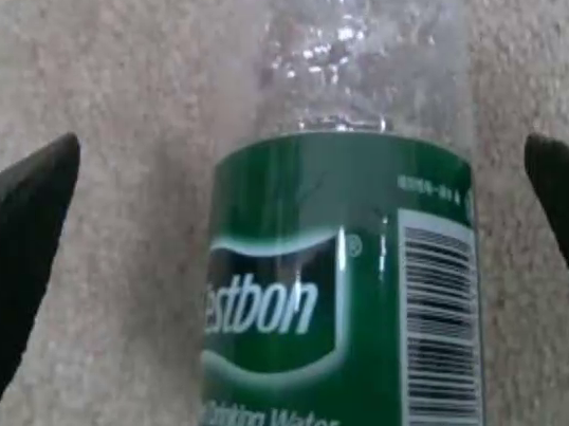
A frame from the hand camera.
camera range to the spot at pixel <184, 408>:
14.2cm
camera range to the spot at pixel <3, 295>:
8.9cm
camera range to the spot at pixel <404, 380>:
8.8cm
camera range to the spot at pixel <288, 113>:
9.9cm
